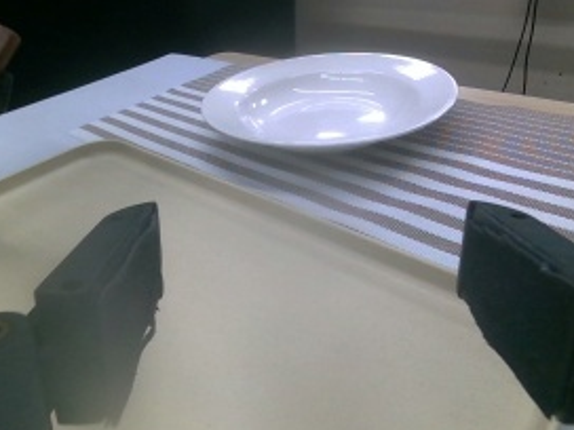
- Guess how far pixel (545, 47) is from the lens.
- 1.322 m.
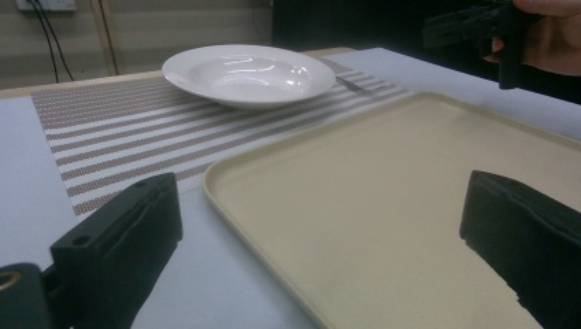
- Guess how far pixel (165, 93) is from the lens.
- 0.377 m.
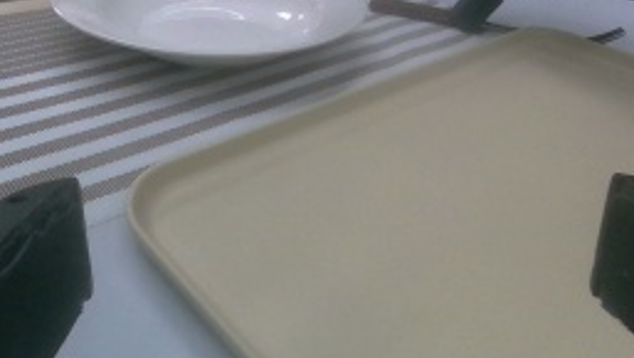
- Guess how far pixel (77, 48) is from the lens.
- 0.351 m.
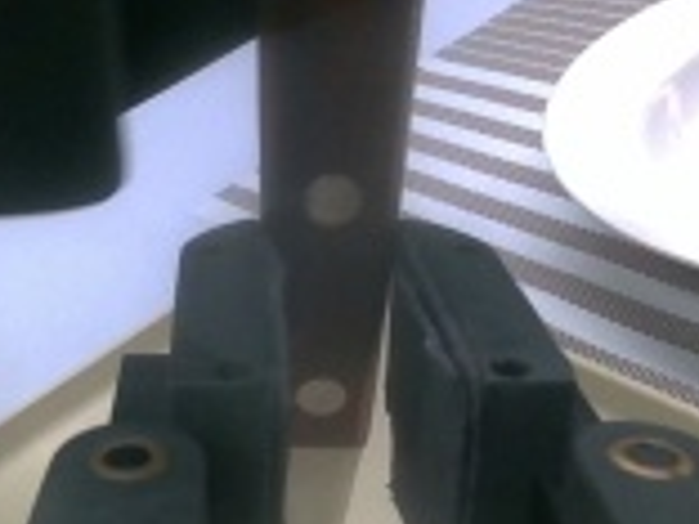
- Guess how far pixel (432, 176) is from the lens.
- 0.387 m.
